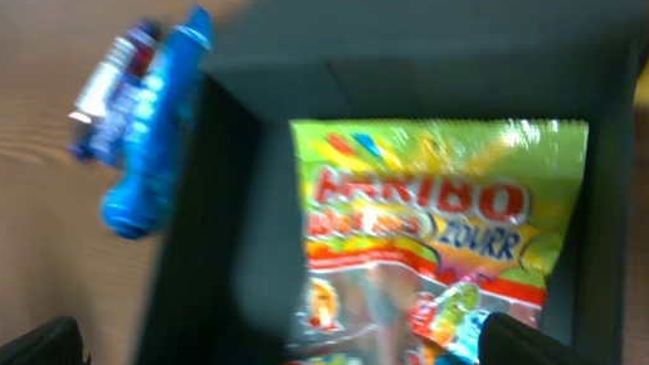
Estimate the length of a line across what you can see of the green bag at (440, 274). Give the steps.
Actual span: about 11.9 cm
Endpoints: (304, 248), (545, 294)
Apparent span = sqrt((545 - 304)^2 + (294 - 248)^2) = 245 px
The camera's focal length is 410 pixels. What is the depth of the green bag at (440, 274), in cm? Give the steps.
Distance from the camera = focal length * actual span / apparent span = 410 * 11.9 / 245 = 19.9 cm
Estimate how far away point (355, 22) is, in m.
0.204
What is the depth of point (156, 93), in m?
0.302
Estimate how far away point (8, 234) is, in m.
0.412
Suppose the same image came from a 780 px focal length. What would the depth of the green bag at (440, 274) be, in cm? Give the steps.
Distance from the camera = focal length * actual span / apparent span = 780 * 11.9 / 245 = 37.9 cm
